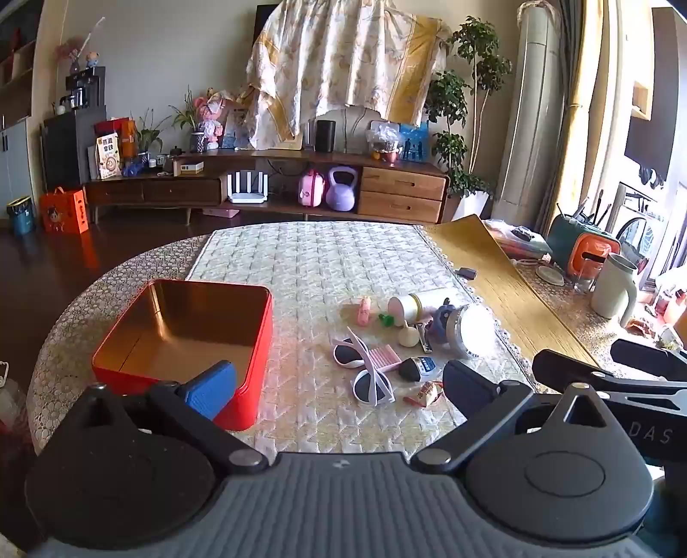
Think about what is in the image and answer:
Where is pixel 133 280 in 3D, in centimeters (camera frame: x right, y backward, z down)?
(-38.2, -50.7, -1.0)

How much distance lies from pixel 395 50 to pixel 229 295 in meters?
1.897

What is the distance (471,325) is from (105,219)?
256.4cm

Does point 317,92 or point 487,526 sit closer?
point 487,526

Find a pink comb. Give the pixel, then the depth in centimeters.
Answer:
(385, 357), 40.2 centimeters

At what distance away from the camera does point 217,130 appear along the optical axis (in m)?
1.837

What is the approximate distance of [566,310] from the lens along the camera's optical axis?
1.838 ft

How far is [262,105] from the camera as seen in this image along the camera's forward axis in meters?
1.675

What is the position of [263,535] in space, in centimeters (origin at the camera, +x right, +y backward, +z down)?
(-1.2, -3.7, 3.7)

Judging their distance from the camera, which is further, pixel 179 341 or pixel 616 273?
pixel 616 273

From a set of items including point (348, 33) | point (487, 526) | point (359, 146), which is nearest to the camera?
point (487, 526)

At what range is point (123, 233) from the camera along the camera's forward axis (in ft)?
5.777

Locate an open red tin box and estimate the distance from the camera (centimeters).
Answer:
(189, 339), 39.3 centimeters

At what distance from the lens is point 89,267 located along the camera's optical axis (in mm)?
1404

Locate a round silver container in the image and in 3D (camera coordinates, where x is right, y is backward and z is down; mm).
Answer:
(466,329), at (166, -397, 56)

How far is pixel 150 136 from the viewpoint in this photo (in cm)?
184.3

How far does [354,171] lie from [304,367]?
1589 mm

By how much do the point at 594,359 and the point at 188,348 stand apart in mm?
641

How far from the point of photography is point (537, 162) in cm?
155.2

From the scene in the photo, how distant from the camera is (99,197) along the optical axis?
1.745 m
